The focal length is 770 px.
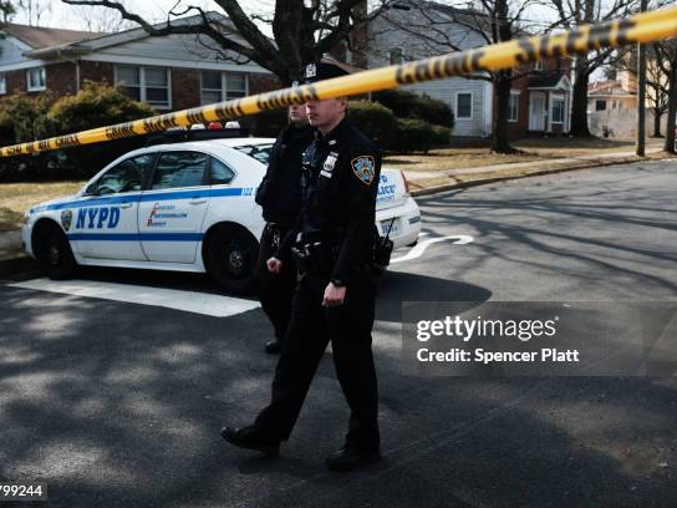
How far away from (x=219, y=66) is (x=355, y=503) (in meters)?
31.6

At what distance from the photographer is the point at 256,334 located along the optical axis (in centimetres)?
606

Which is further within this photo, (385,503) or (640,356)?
(640,356)

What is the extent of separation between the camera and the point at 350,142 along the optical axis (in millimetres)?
3516

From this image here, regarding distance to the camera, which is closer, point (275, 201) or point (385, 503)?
point (385, 503)

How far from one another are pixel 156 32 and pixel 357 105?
1225 cm

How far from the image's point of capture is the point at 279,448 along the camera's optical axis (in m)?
3.87

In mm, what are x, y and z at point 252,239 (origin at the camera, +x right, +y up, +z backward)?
(-811, 134, -7202)

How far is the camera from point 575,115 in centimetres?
4493

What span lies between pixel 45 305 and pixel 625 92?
80.6 metres

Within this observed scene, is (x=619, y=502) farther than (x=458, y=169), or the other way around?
(x=458, y=169)

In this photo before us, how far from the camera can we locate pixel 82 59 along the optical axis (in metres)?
29.1

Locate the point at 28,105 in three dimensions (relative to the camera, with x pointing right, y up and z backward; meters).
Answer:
(-8.76, 4.19, -21.63)

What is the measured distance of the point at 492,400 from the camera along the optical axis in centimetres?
450

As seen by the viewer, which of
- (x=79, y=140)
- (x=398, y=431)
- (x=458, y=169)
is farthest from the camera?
(x=458, y=169)

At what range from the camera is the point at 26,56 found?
3025 centimetres

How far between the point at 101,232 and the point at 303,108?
4.17 meters

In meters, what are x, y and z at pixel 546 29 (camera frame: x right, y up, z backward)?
(6.90, 7.44, -25.51)

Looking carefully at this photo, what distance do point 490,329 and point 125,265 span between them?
4172 mm

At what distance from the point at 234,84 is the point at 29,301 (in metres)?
27.7

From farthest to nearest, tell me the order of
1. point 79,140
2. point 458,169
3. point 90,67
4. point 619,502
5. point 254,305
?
point 90,67 → point 458,169 → point 254,305 → point 79,140 → point 619,502

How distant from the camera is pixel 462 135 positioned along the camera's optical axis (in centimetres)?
4198

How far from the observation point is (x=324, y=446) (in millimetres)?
3959
